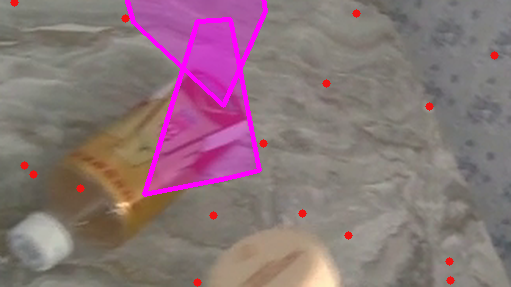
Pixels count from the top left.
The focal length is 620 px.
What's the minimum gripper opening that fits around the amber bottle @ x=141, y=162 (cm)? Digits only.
6
